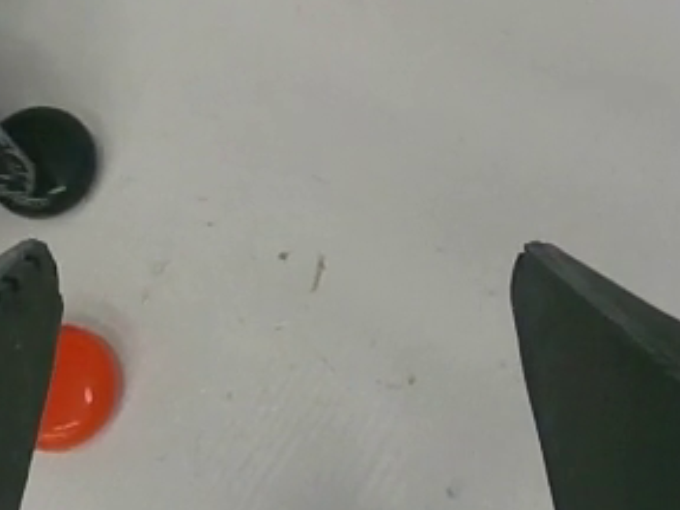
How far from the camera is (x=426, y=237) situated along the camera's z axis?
15.06 inches

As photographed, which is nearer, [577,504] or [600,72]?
[577,504]

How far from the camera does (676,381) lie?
9.3cm

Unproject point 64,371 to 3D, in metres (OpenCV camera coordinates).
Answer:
(-0.108, 0.045, 0.360)

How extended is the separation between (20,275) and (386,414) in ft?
0.836

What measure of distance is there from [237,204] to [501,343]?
0.123 metres

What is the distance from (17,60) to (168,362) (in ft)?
0.536

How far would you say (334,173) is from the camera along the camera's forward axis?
0.393 m

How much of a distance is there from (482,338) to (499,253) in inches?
1.39

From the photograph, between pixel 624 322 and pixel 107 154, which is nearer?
pixel 624 322

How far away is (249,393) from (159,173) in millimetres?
103

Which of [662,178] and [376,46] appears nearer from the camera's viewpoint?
[662,178]

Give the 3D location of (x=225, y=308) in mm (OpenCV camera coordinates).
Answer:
(-47, 21, 382)

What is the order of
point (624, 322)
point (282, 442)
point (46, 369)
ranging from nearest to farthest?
1. point (624, 322)
2. point (46, 369)
3. point (282, 442)

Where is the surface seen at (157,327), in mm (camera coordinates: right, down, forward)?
(-76, 29, 382)

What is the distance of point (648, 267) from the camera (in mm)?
372

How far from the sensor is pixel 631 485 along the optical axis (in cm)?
10.3

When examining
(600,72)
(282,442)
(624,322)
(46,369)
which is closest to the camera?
(624,322)

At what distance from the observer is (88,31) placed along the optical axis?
42.1 cm

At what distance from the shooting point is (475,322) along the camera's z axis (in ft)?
1.221

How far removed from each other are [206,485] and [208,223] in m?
0.106

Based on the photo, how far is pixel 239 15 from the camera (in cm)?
41.7

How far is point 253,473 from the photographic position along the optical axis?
0.364 meters
